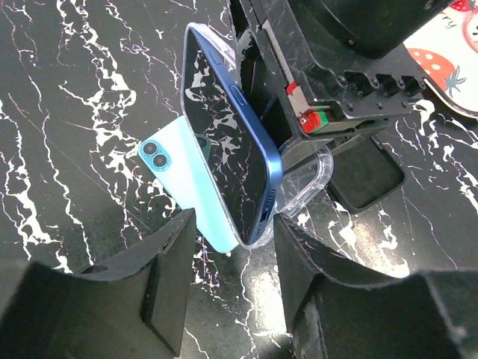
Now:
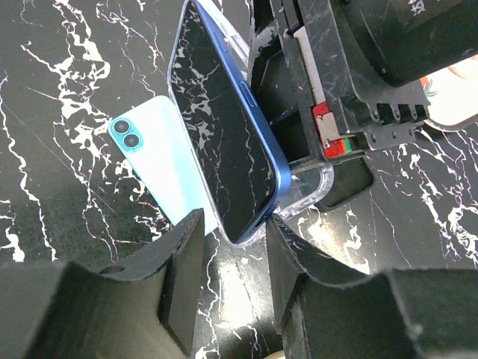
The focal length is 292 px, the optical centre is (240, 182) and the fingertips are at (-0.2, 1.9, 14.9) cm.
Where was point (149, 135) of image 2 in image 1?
[176, 154]
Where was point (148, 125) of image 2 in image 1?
[174, 144]
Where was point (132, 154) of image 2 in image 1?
[162, 173]
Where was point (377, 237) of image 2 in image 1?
[414, 235]
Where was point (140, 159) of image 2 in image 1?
[169, 177]
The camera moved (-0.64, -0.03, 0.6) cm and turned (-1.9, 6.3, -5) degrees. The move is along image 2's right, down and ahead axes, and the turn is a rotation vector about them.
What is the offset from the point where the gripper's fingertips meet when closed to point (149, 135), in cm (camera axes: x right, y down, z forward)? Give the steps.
In image 1: (176, 154)
Lens distortion: small
Corrected for the turn = (176, 154) rotated by (1.9, -6.3, 5) degrees = (144, 136)
Parallax in x = 144 - 149 = -5 px, too small to triangulate
Depth by eye: about 28.9 cm
Right of the camera = (x - centre x) * depth / focal length = (149 - 240) * 28.9 / 292 = -9.0 cm
Down from the camera = (y - centre y) * depth / focal length = (135 - 182) * 28.9 / 292 = -4.7 cm
From the fingertips = (right, down, depth) - fingertips = (-9.0, -4.7, 28.9) - (-0.2, 1.9, 14.9) = (-8.8, -6.6, 14.0) cm
Between the fingers? no
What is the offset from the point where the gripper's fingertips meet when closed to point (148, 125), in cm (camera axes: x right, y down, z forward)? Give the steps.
In image 1: (174, 144)
Lens distortion: small
Corrected for the turn = (174, 144) rotated by (1.9, -6.3, 5) degrees = (143, 126)
Parallax in x = 143 - 148 = -5 px, too small to triangulate
Depth by eye: about 29.2 cm
Right of the camera = (x - centre x) * depth / focal length = (148 - 240) * 29.2 / 292 = -9.2 cm
Down from the camera = (y - centre y) * depth / focal length = (125 - 182) * 29.2 / 292 = -5.7 cm
From the fingertips = (right, down, depth) - fingertips = (-9.2, -5.7, 29.2) - (-0.2, 1.9, 14.9) = (-9.0, -7.6, 14.3) cm
Between the fingers? no
